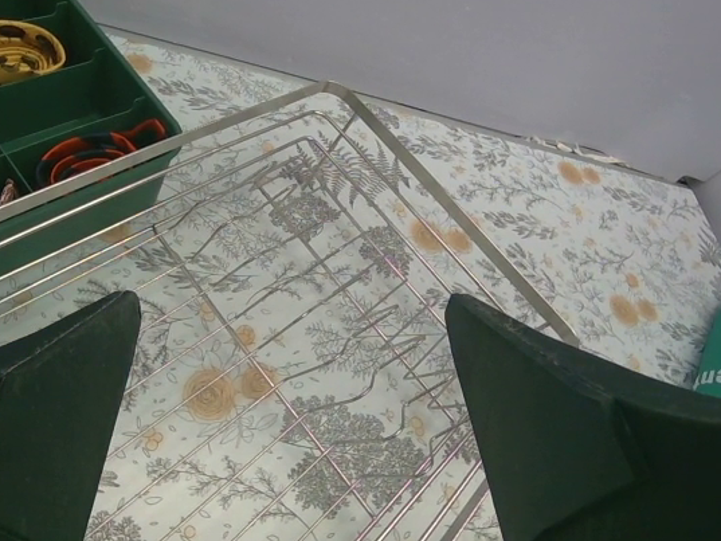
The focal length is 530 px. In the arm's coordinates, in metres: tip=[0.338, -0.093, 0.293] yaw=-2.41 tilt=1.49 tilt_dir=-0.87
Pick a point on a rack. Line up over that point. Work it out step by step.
Rack: at (294, 422)
Where the gripper would land: (151, 478)
Gap right in the image ≈ 0.103 m
Gap up in the image ≈ 0.047 m
Image right, in the arm's axes = (cos(yaw), sin(yaw)) = (cos(-2.41), sin(-2.41)) = (-0.744, -0.668)
Image up, in the arm's axes = (-sin(yaw), cos(yaw)) = (0.668, -0.744)
Move = gap right · image right + gap up · image up = 0.103 · (-0.744, -0.668) + 0.047 · (0.668, -0.744) = (-0.045, -0.104) m
New position = tip + move = (0.338, -0.093) + (-0.045, -0.104) = (0.293, -0.197) m
Distance to move = √((-0.045)² + (-0.104)²) = 0.113 m
Lined up before moving (within 0.02 m)? 0.113 ≥ 0.02, so no
